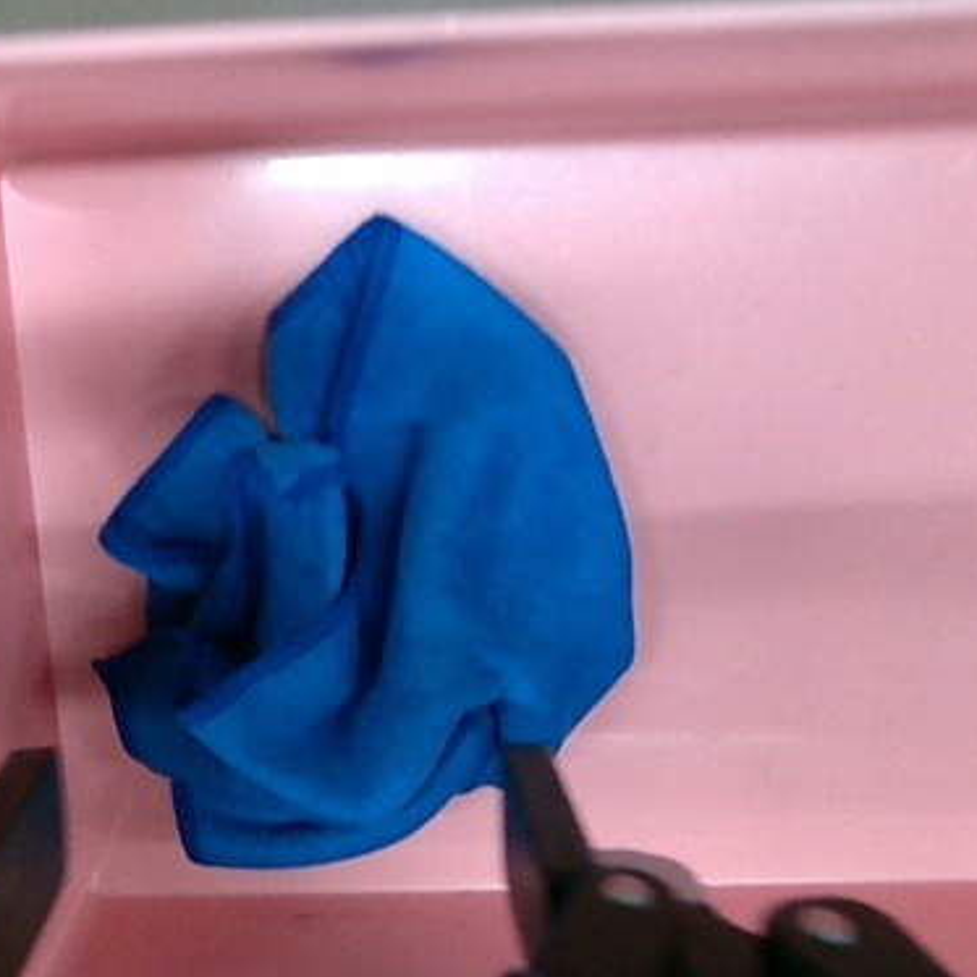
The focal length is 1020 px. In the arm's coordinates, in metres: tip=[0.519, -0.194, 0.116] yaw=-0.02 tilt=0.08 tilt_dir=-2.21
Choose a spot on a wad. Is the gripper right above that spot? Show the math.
Wad: pixel (383, 567)
Going straight down, the gripper lands at: (315, 595)
Gap right in the picture ≈ 0.017 m
Gap up in the picture ≈ 0.004 m
Picture right, in the arm's axes = (cos(yaw), sin(yaw)) = (cos(-0.02), sin(-0.02)) = (1.000, -0.020)
Picture up, in the arm's axes = (-sin(yaw), cos(yaw)) = (0.020, 1.000)
Move = gap right × picture right + gap up × picture up = 0.017 × (1.000, -0.020) + 0.004 × (0.020, 1.000) = (0.017, 0.004) m
Goal = tip + move = (0.519, -0.194) + (0.017, 0.004) = (0.536, -0.190) m
Length of the move = √(0.017² + 0.004²) = 0.017 m
Lined up (within 0.02 m)? 0.017 < 0.02, so yes
